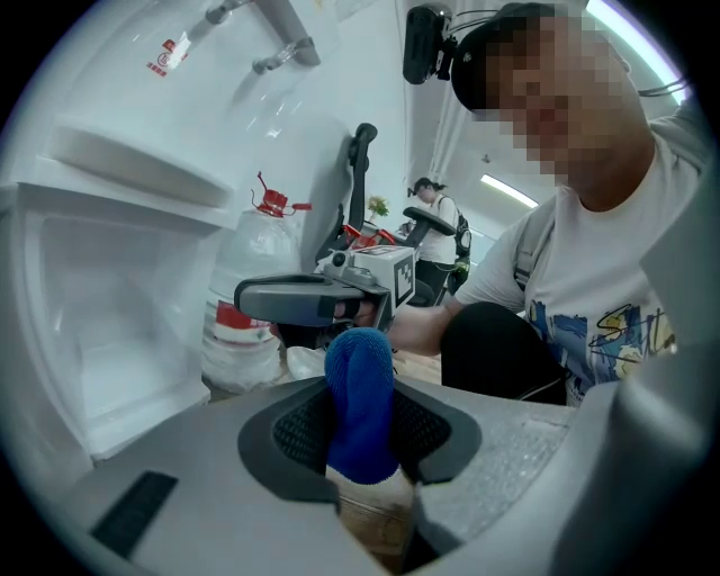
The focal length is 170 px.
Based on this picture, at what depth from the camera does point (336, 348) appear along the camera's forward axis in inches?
3.48

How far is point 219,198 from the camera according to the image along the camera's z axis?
6.48 inches

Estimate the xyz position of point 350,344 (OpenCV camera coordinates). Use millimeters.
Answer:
(-4, 30, 87)

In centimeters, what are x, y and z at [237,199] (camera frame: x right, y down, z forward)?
(-17.7, -13.0, 20.4)

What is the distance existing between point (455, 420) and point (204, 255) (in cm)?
35.6

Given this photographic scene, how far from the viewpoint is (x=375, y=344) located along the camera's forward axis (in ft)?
0.279

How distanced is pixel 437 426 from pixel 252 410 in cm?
7.7

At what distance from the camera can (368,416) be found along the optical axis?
0.078 meters

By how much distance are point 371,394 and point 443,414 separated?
3.8 centimetres

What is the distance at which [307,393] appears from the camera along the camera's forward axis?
0.249ft

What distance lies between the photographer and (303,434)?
65 millimetres

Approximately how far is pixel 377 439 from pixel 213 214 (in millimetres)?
291

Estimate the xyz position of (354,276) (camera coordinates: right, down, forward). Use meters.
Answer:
(-0.004, -0.012, 0.183)

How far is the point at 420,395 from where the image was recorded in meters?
0.072

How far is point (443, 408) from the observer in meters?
0.059

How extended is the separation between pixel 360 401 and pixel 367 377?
14mm

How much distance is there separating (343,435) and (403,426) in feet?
0.113

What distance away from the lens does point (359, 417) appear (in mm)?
78
